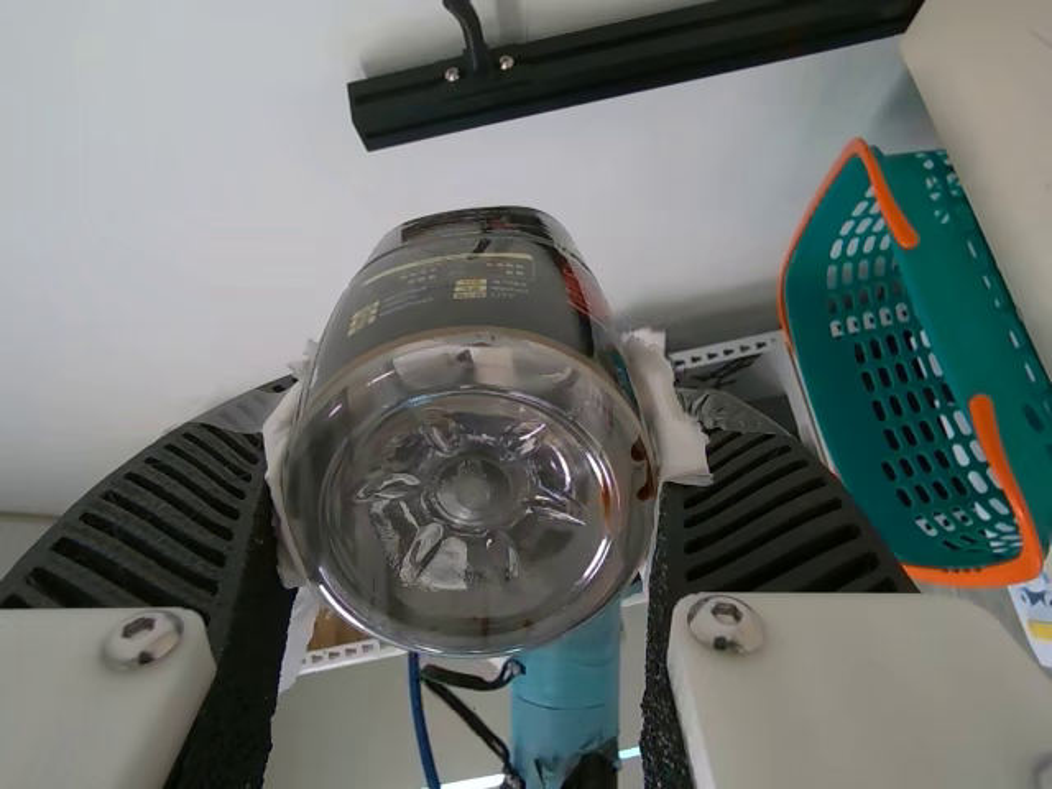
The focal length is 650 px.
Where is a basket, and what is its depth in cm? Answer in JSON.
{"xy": [926, 378], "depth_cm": 69.7}
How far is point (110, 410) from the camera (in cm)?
110.4
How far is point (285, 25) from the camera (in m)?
0.466
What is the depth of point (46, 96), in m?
0.483
